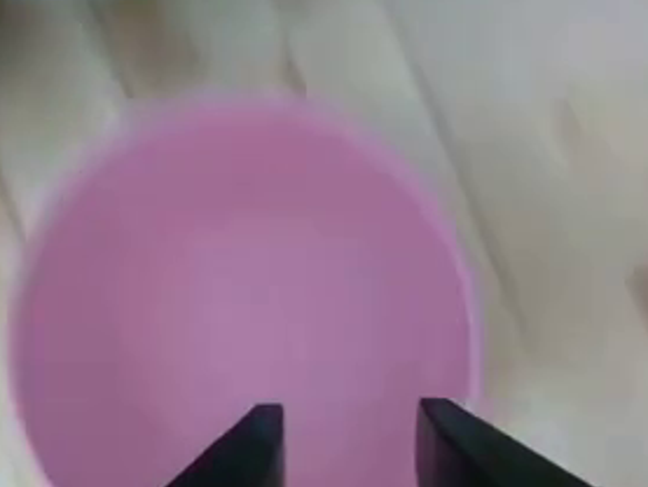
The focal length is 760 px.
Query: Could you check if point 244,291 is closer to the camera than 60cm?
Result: Yes
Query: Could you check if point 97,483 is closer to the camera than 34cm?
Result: Yes
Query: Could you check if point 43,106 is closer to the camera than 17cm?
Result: No
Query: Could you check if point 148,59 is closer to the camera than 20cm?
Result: No
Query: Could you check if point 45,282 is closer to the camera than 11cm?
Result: No
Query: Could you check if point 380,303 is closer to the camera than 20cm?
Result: No
